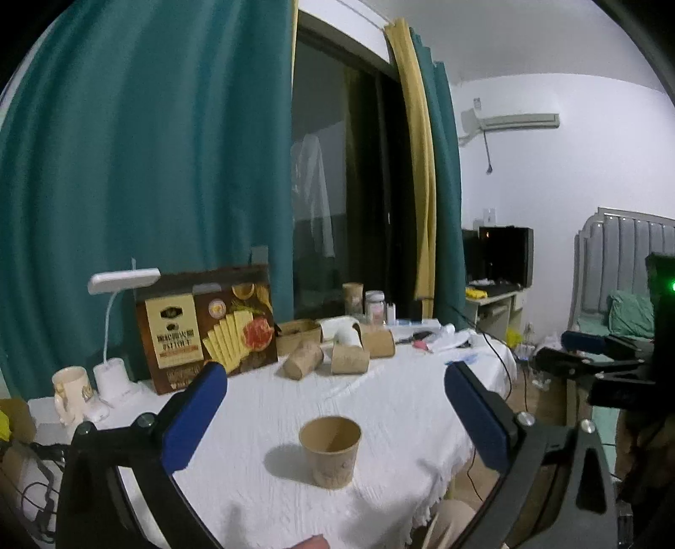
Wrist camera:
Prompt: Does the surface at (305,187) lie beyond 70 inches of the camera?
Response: No.

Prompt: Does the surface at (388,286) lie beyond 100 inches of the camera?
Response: No.

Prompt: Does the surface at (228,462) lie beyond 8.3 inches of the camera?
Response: Yes.

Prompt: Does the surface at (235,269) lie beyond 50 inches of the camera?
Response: No.

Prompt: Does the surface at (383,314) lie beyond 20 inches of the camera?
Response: Yes.

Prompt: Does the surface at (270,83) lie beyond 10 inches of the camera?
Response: Yes.

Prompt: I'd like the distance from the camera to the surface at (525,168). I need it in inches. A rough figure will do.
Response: About 62 inches.

